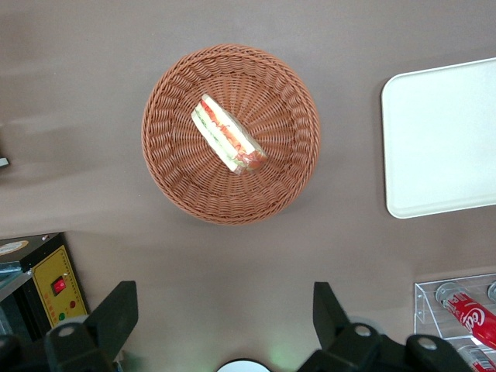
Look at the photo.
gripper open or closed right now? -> open
how wide is the round reddish-brown wicker basket located at x=174, y=167, more than 40 centimeters? Return a boolean. -> False
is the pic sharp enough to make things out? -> Yes, it's fairly sharp and objects are easy to make out.
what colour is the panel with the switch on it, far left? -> yellow
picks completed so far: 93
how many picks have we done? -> 93 picks have been completed so far.
